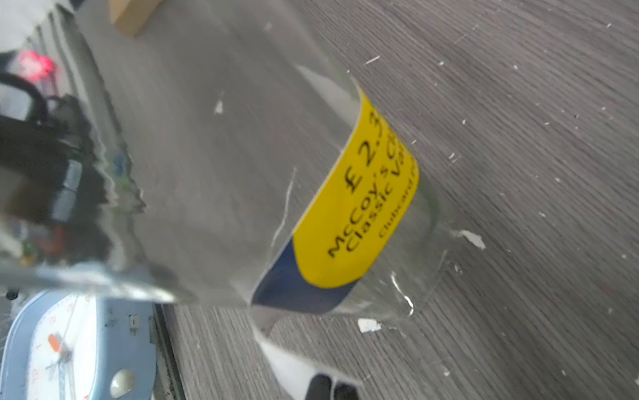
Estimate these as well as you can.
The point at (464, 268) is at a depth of 16 cm.
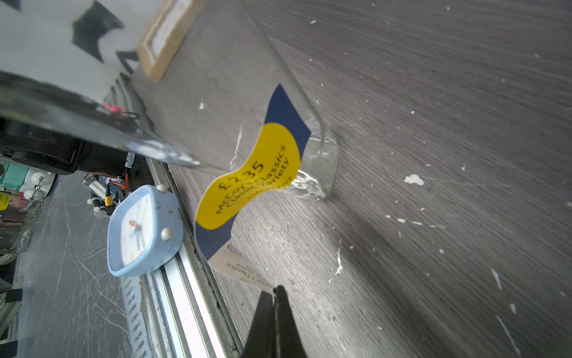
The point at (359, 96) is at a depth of 17 cm.
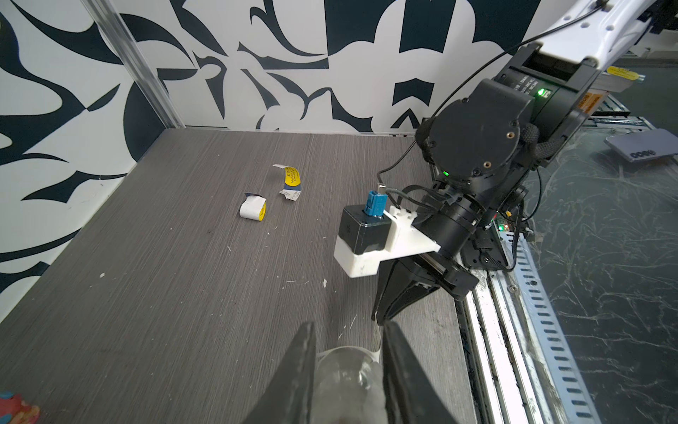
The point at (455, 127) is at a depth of 16 cm.
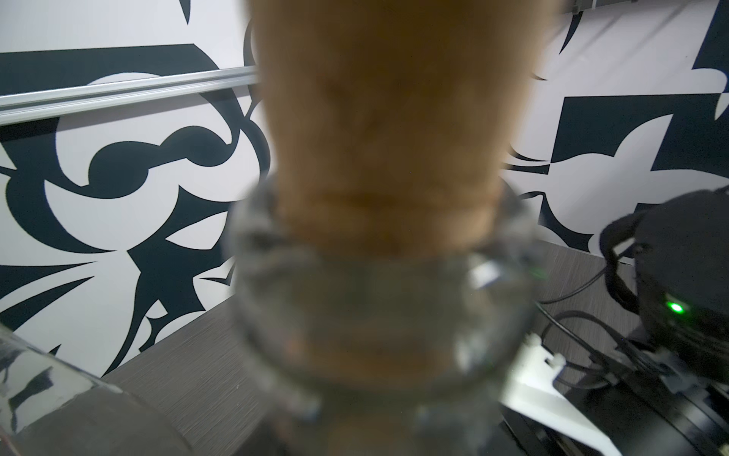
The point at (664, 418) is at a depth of 12 cm.
